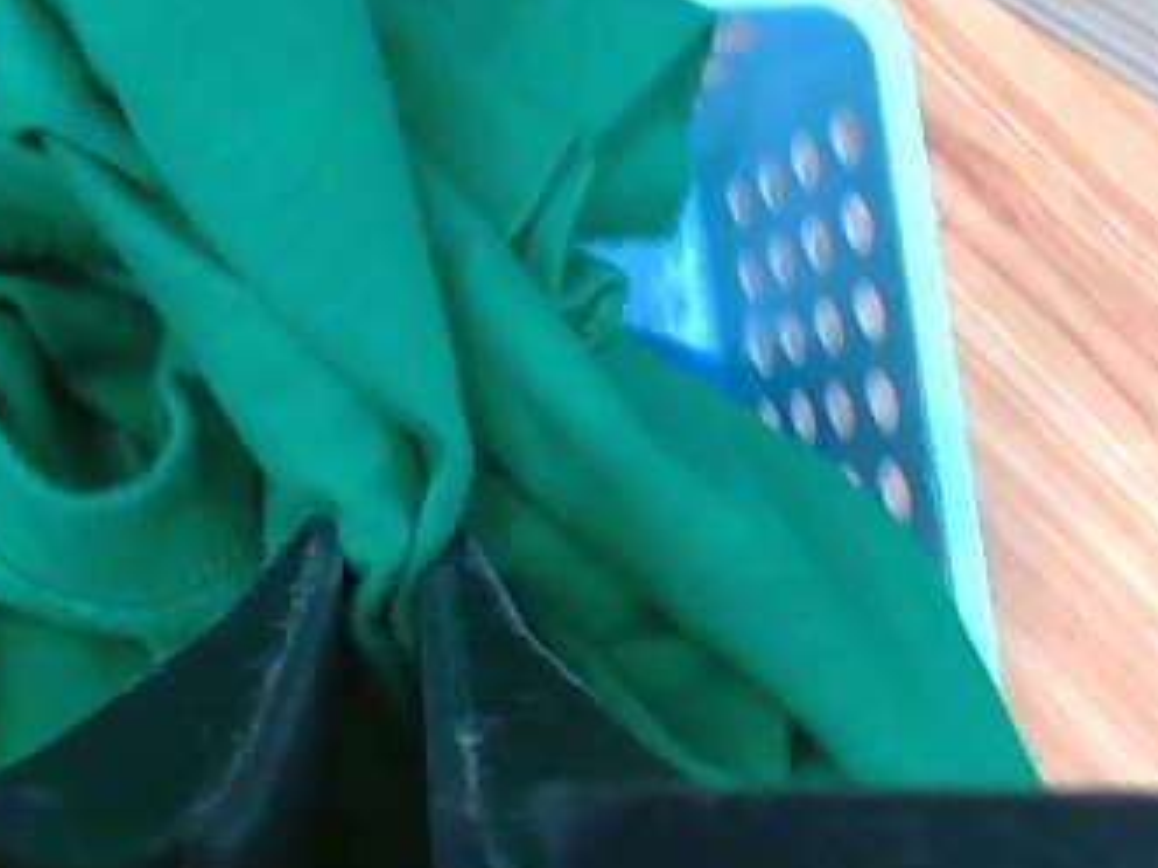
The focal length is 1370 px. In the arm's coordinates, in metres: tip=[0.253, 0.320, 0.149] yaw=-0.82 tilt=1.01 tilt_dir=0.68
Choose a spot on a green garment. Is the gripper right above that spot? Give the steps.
Green garment: at (131, 162)
Where the gripper would land: (336, 567)
Error right in the image ≈ -0.027 m
Error up in the image ≈ 0.038 m
Image right, in the arm's axes = (cos(yaw), sin(yaw)) = (cos(-0.82), sin(-0.82)) = (0.682, -0.731)
Image up, in the arm's axes = (-sin(yaw), cos(yaw)) = (0.731, 0.682)
Move = error right × image right + error up × image up = -0.027 × (0.682, -0.731) + 0.038 × (0.731, 0.682) = (0.009, 0.046) m
New position = tip + move = (0.253, 0.320) + (0.009, 0.046) = (0.262, 0.366) m
Length of the move = √(0.009² + 0.046²) = 0.047 m
Lined up (within 0.02 m)? 0.047 ≥ 0.02, so no
